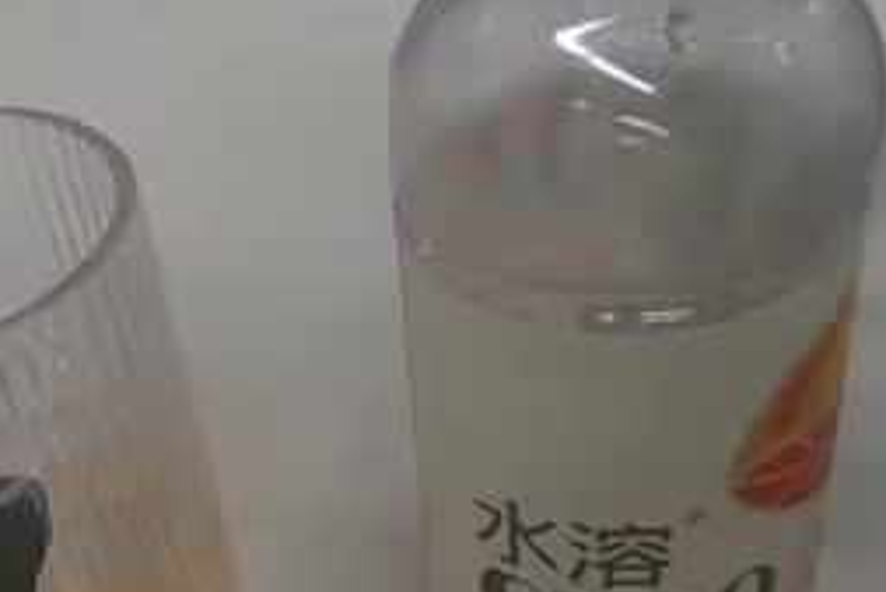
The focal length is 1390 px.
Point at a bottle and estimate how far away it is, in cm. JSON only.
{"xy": [635, 124], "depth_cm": 15.0}
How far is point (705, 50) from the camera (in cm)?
14.8
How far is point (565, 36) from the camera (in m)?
0.150
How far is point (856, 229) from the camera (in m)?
0.164
